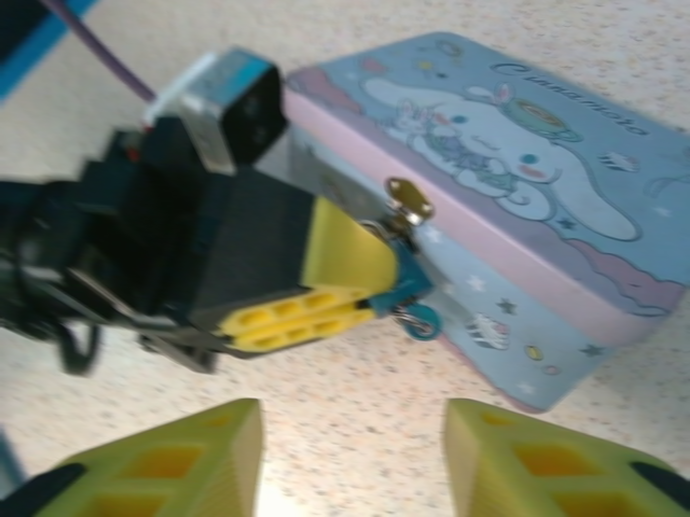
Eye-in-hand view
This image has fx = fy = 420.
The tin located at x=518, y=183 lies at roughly 148 mm from the camera.
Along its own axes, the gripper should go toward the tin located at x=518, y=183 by 58 mm to the right and 32 mm up.
